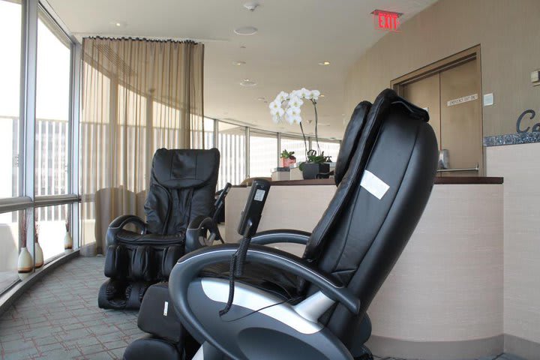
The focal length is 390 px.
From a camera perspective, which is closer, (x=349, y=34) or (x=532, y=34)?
(x=532, y=34)

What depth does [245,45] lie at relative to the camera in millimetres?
6172

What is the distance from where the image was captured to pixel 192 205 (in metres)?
3.51

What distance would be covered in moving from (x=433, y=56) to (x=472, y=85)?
0.67 m

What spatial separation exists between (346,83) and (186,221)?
574 cm

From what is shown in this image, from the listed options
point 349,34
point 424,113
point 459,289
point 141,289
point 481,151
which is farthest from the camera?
point 349,34

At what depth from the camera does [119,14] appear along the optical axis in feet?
16.1

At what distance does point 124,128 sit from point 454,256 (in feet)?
15.3

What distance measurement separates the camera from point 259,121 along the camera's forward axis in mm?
12781

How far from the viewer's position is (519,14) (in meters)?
3.79

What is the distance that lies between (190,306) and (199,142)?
4751 millimetres

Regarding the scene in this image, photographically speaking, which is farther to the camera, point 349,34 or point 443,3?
point 349,34

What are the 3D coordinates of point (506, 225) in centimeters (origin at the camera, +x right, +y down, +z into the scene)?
(134, 26, 221)

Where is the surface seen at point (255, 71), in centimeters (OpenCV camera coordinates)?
(-29, -212, 763)

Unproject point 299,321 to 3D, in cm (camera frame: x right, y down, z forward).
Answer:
(8, 40, 111)

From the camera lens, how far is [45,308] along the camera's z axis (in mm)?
3037

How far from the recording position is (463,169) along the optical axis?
4609 millimetres

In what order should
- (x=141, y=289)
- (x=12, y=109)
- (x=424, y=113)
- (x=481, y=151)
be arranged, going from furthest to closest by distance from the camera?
(x=481, y=151) > (x=12, y=109) > (x=141, y=289) > (x=424, y=113)

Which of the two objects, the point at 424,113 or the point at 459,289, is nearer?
the point at 424,113

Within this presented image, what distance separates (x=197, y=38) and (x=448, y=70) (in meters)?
3.55

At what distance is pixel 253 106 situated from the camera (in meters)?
10.7

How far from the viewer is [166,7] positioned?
4785 millimetres

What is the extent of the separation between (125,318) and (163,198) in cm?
110
